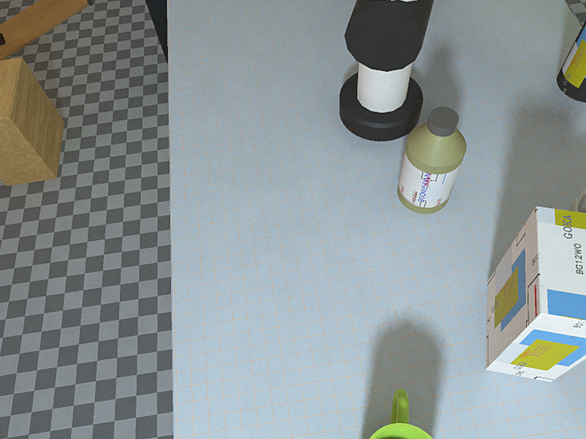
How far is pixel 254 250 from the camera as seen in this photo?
61.7 cm

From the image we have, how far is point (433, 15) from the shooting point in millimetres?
818

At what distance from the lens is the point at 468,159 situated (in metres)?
0.668

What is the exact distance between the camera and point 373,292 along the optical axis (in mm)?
580

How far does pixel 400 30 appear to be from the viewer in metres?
0.541

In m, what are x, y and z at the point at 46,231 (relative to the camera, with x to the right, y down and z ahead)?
(-0.784, 0.037, 1.630)

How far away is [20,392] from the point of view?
137.0cm

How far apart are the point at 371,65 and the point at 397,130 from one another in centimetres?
11.2

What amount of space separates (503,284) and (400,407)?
0.548 ft

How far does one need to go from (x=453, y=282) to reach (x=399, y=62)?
10.09 inches

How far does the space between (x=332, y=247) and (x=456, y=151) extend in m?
0.179

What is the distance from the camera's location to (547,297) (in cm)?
39.7

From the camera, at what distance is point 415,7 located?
536 mm

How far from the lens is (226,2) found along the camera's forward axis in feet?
2.844

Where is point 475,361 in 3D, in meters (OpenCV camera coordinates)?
(0.190, 0.148, 0.534)

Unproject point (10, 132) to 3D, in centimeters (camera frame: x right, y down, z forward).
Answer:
(-84.0, -26.1, 152.2)

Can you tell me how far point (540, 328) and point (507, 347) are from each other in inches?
2.28
